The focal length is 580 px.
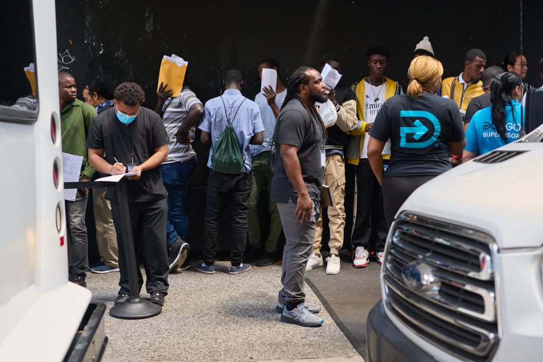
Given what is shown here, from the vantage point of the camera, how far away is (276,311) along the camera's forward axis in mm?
5195

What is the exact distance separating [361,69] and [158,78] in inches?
101

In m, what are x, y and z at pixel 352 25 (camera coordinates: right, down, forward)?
(1.04, -1.98, 7.42)

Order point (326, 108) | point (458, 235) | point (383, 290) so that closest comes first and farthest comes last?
point (458, 235) → point (383, 290) → point (326, 108)

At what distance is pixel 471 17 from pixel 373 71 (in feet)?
5.53

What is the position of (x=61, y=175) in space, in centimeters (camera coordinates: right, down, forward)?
(-94, -2, 260)

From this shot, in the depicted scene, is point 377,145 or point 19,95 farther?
point 377,145

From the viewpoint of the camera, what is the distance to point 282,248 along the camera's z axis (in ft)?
24.7

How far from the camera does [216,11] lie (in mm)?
7191

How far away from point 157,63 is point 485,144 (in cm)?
402

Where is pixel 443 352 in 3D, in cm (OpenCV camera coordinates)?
(61, 61, 208)

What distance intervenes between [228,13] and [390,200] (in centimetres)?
367

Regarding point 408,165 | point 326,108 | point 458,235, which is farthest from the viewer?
point 326,108

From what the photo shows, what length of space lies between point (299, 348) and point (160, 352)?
102 centimetres

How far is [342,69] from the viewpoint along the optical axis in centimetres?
743

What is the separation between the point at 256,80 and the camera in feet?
23.9

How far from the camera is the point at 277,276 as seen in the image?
6.50 m

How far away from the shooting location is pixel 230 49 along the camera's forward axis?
725cm

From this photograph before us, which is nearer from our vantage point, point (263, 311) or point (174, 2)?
point (263, 311)

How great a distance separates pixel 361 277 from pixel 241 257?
1.38 meters

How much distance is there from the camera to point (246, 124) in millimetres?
6535

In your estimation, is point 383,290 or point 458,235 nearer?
point 458,235

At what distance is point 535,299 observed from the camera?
1.76 meters
